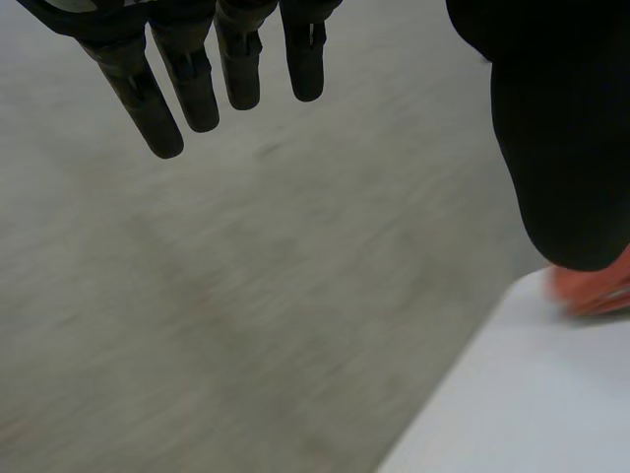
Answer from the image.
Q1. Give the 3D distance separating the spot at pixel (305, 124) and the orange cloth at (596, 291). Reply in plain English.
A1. They're about 59.2 centimetres apart.

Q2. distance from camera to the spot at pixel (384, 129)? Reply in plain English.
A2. Roughly 90.8 centimetres from the viewpoint.

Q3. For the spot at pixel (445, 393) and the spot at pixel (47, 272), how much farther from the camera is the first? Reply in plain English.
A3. By about 16.1 centimetres.

